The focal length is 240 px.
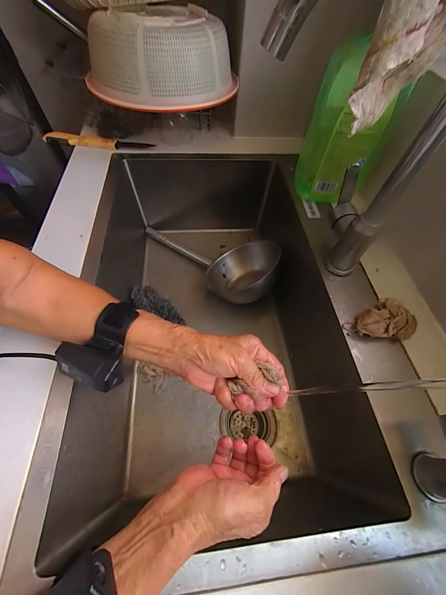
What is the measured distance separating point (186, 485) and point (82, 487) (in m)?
0.157

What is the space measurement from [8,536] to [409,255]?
0.583m

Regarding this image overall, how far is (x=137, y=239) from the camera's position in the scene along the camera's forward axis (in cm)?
68.3

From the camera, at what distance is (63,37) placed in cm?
56.7

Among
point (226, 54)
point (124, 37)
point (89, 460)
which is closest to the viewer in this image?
point (89, 460)

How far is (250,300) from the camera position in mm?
530

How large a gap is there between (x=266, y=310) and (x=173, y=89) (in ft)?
1.543

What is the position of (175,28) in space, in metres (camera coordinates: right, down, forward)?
(-0.070, -0.396, 0.350)

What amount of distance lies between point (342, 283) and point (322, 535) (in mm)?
311

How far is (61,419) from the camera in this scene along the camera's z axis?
26.1cm

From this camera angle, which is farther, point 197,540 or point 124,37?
point 124,37

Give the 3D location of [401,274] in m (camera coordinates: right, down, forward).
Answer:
(0.288, -0.037, 0.383)

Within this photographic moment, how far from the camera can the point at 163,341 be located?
0.261 m

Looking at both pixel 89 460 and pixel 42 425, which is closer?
pixel 42 425

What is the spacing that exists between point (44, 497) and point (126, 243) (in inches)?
23.33

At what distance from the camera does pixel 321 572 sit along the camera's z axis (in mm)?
209

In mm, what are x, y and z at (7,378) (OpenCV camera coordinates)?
(-250, 94, 275)

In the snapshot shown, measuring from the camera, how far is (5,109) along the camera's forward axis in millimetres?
499

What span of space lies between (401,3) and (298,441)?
1.759ft

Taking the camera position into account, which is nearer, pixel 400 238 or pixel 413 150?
pixel 413 150

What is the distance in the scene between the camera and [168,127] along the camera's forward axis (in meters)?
0.584

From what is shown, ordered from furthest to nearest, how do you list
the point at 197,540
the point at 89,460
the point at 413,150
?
the point at 89,460 → the point at 413,150 → the point at 197,540

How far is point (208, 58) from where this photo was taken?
1.278 feet
